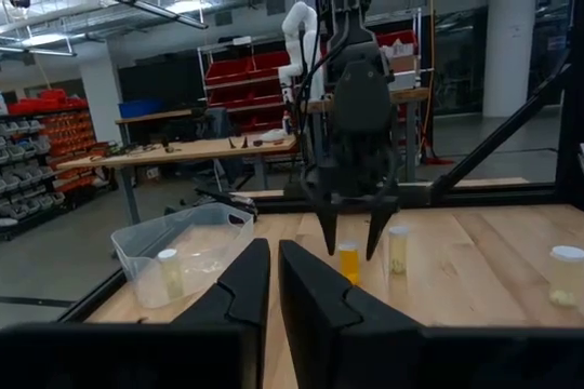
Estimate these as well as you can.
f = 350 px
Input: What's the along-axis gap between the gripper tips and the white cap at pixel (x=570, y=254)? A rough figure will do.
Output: 9 inches
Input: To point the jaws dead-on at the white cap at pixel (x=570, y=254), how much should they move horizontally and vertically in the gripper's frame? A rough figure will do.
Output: 13 inches to the right, 5 inches down
